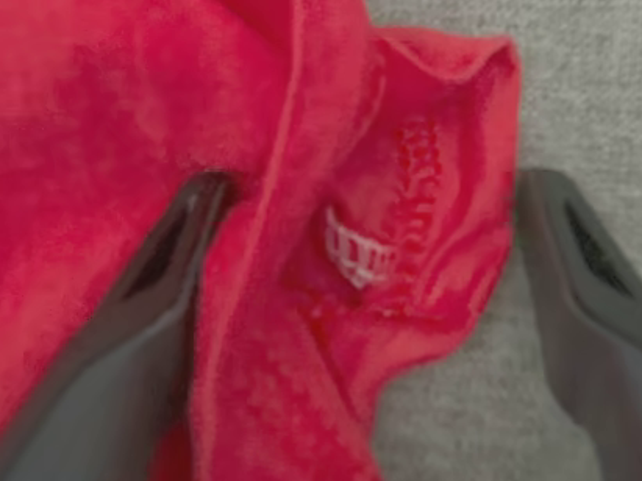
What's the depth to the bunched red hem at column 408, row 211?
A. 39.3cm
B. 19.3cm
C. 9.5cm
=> C
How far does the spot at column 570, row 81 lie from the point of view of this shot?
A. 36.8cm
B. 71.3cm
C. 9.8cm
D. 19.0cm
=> C
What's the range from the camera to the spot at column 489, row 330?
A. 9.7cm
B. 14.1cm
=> A
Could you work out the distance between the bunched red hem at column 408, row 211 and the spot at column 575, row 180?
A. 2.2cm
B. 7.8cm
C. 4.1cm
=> A
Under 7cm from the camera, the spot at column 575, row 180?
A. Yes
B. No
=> B
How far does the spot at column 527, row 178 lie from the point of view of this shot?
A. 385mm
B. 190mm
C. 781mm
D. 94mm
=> D
